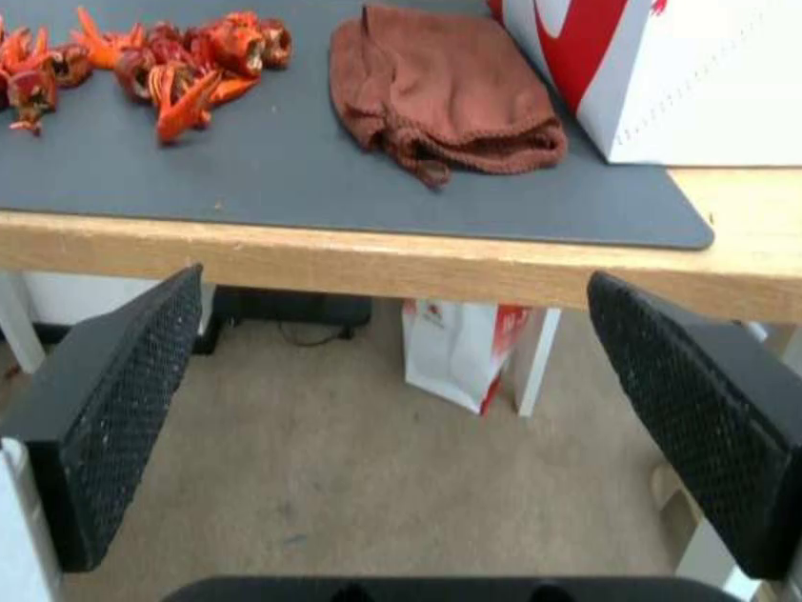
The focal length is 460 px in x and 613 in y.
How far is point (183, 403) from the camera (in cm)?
115.8
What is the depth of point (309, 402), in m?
1.157
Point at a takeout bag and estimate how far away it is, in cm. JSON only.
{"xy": [458, 343], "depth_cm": 107.6}
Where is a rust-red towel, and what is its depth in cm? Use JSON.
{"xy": [439, 90], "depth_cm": 33.4}
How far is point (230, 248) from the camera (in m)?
0.235
